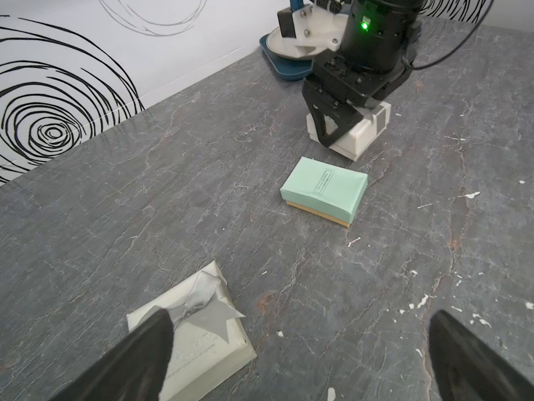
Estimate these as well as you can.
The mint-green box has a width of 5.3 cm.
Along its longest axis, the mint-green box measures 8.1 cm.
From the lens, the grey ribbon is about 32.1 cm away.
The mint-green box at (325, 191) and the grey bow at (215, 317) are 14.2 cm apart.
The range from the camera to the mint-green box is 27.3 cm.
